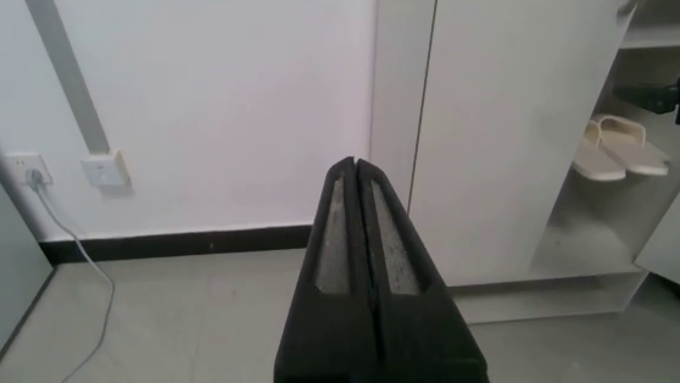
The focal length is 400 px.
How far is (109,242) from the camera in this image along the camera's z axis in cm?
75.4

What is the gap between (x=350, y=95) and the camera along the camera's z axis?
65.9 cm

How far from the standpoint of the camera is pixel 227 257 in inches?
31.58

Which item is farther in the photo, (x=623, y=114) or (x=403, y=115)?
(x=623, y=114)

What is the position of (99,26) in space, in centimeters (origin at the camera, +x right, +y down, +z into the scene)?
(-34.7, -23.8, 55.3)

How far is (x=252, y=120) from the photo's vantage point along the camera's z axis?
0.66 metres

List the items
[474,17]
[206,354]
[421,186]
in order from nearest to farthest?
[474,17] → [421,186] → [206,354]

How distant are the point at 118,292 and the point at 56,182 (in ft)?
0.75

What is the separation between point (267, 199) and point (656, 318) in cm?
74.2

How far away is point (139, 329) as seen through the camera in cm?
67.4

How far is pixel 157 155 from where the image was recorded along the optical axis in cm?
67.3

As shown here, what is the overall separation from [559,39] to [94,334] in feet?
2.64

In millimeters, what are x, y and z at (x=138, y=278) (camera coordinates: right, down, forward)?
(-393, 169, 756)

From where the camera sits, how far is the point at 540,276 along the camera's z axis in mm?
645

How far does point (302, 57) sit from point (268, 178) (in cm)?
22.8

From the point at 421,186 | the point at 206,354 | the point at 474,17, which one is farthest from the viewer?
the point at 206,354

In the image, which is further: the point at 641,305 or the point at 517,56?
the point at 641,305

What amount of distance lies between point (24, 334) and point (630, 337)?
1.05 m

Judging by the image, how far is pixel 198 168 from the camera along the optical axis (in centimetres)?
69.8

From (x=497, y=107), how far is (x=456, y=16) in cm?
11.7

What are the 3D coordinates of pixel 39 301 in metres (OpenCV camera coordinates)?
(-0.558, 0.205, 0.709)

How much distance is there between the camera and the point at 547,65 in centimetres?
42.7

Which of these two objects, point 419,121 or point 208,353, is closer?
point 419,121
